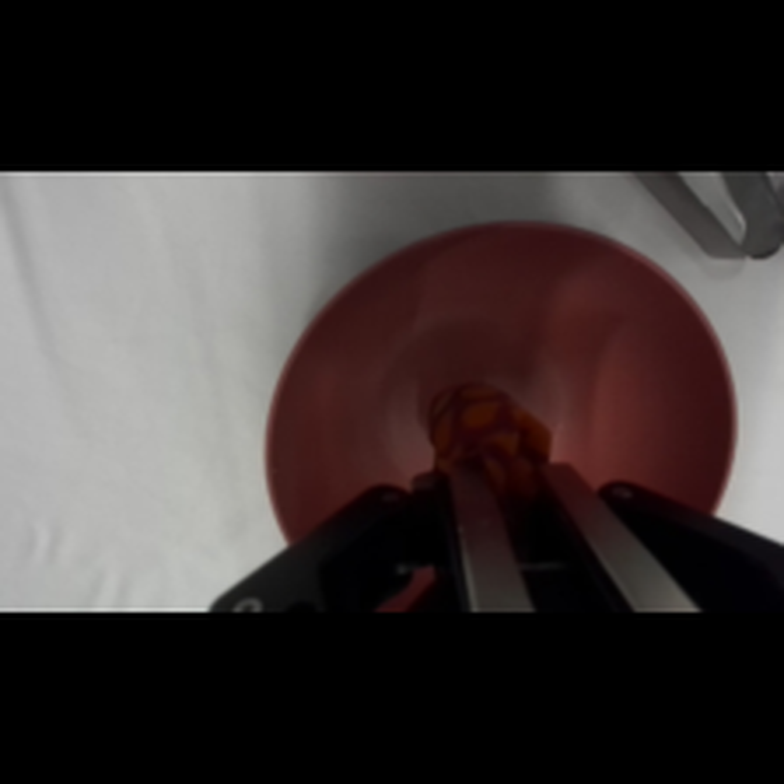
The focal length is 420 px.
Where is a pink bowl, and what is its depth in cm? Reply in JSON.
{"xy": [631, 383], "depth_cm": 18.6}
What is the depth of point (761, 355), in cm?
20.9
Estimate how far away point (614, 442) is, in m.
0.202
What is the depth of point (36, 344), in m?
0.203
